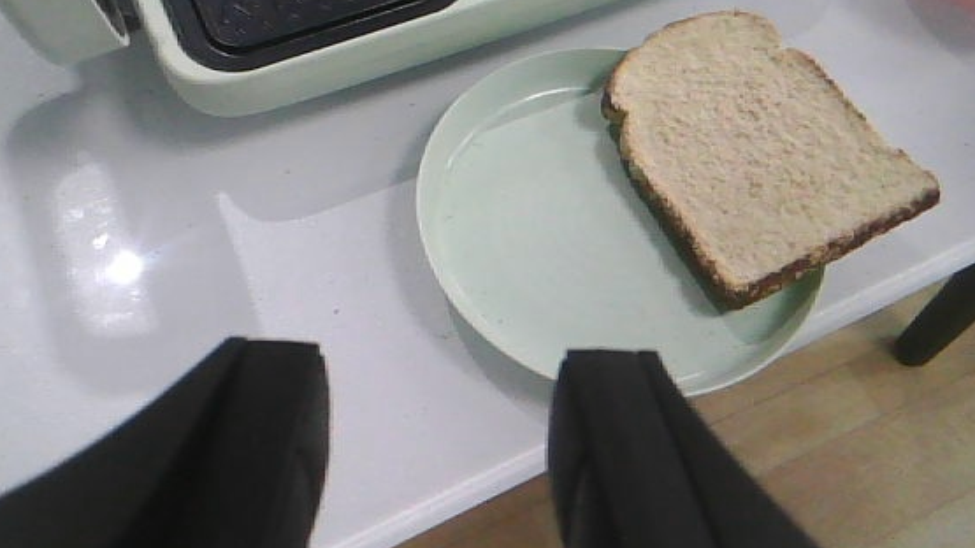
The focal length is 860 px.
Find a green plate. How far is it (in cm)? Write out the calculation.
Location: (547, 252)
Opposite edges: (462, 97), (725, 385)
Size in the image = √((725 - 462)² + (385 - 97)²) = 390 px
True size ≈ 17.5 cm
Distance from the camera = focal length · true size / size in the image = 860 · 17.5 / 390 = 38.6 cm
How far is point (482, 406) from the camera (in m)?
0.361
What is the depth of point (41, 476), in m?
0.079
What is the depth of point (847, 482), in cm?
115.9
